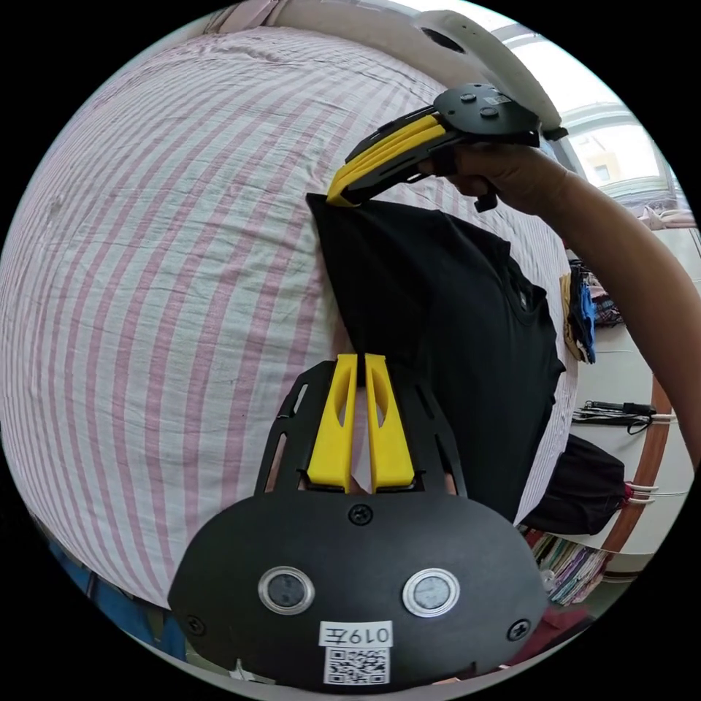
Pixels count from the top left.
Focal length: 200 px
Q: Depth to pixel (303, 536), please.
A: 0.041 meters
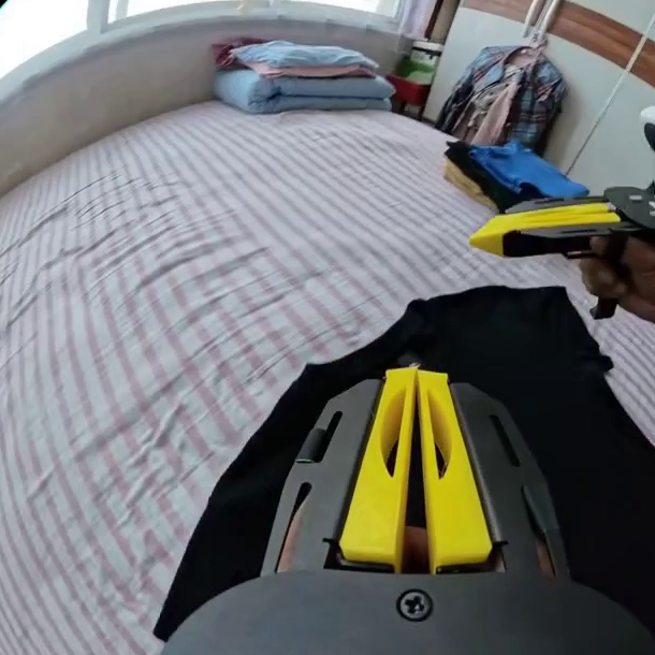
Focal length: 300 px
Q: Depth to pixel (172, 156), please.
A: 0.911 meters
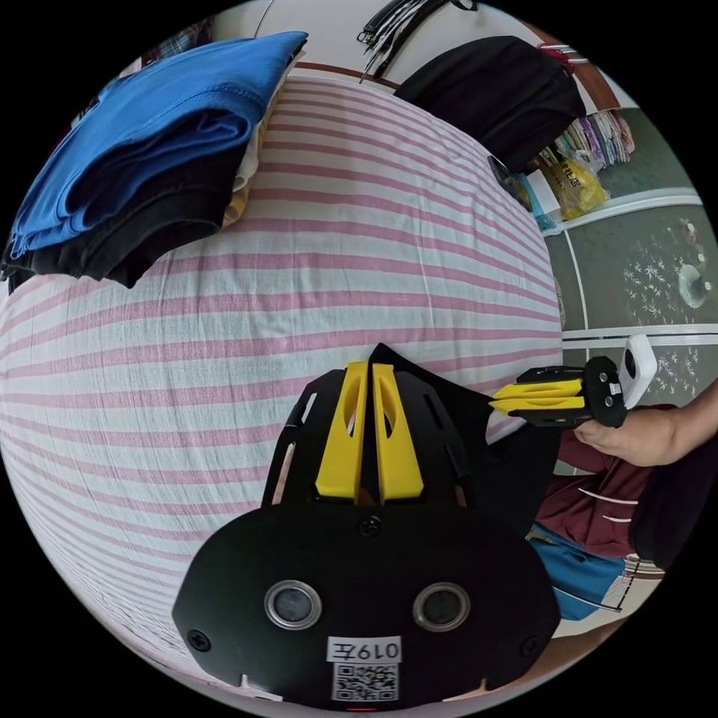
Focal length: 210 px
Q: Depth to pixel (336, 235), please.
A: 0.179 meters
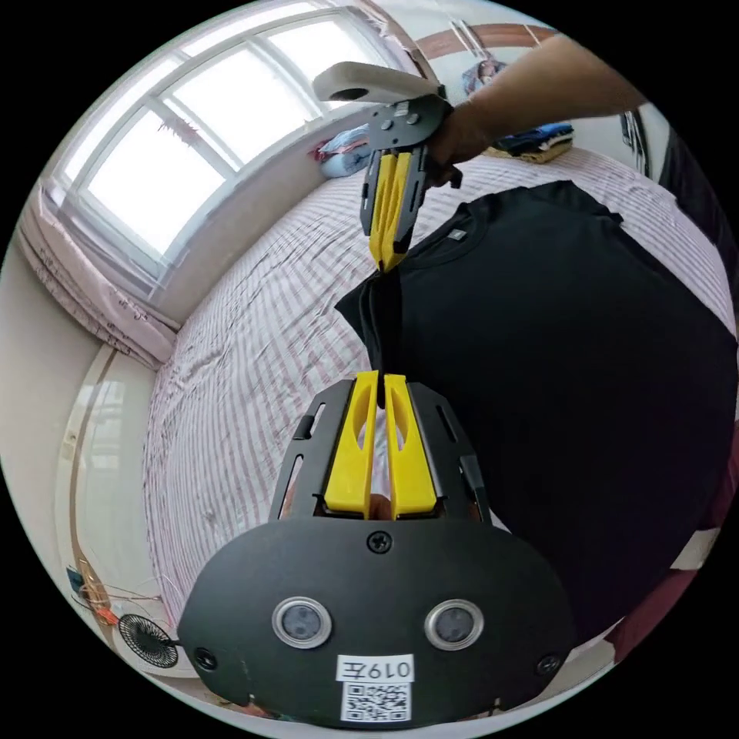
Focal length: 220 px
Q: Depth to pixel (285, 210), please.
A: 1.475 meters
